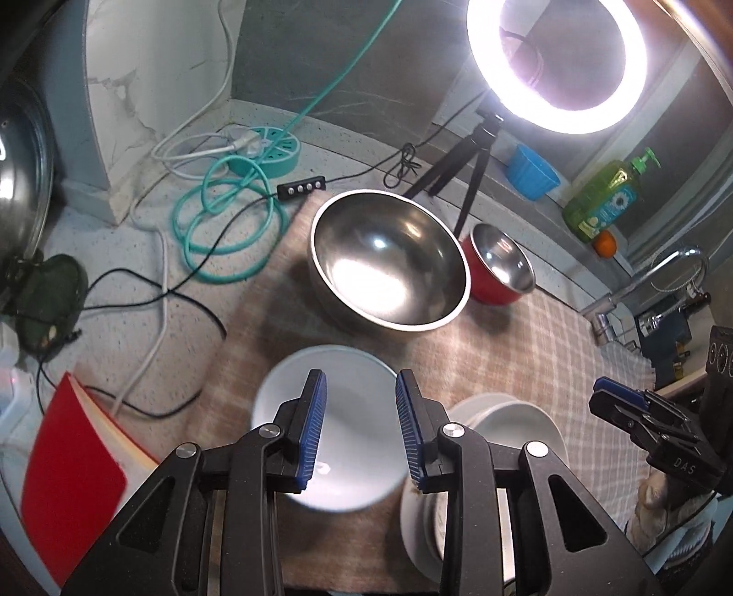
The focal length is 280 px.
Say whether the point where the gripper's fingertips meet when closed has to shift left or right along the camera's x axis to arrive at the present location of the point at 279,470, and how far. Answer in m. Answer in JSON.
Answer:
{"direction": "left", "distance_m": 0.022}

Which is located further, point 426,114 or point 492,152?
point 492,152

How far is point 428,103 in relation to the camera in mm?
349

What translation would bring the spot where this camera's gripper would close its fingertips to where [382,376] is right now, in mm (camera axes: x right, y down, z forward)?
(15, 17, 63)

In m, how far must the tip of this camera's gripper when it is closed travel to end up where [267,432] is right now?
0.063

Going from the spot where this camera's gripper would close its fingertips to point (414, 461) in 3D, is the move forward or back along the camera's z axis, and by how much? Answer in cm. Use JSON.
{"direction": "back", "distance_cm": 5.6}

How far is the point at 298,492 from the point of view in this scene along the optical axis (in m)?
0.065

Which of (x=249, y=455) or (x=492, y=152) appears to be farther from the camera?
(x=492, y=152)

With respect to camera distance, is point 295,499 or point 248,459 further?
point 295,499

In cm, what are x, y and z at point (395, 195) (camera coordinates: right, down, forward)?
(3.4, -10.6, 26.2)

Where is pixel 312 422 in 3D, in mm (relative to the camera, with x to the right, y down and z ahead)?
(-16, 39, 85)

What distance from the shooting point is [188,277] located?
246 millimetres

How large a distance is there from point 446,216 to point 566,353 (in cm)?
31.0

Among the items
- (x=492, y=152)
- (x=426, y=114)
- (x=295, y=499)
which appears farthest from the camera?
(x=492, y=152)

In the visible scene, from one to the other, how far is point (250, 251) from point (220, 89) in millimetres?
330

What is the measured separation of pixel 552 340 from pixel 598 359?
0.594 feet

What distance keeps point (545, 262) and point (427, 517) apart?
561mm

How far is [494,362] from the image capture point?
29.6 cm

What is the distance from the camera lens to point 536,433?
0.744 feet

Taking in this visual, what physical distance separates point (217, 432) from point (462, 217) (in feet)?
1.368

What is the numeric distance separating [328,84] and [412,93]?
0.135 metres

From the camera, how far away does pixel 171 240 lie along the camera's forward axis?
10.64 inches

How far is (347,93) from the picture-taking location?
361 millimetres

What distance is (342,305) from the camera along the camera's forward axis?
0.191m

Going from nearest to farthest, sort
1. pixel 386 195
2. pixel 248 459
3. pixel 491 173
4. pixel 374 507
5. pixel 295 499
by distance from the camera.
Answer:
pixel 248 459 → pixel 295 499 → pixel 374 507 → pixel 386 195 → pixel 491 173

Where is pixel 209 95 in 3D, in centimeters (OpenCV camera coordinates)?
(-24.9, -34.1, 31.7)

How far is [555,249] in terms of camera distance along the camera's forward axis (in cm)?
49.1
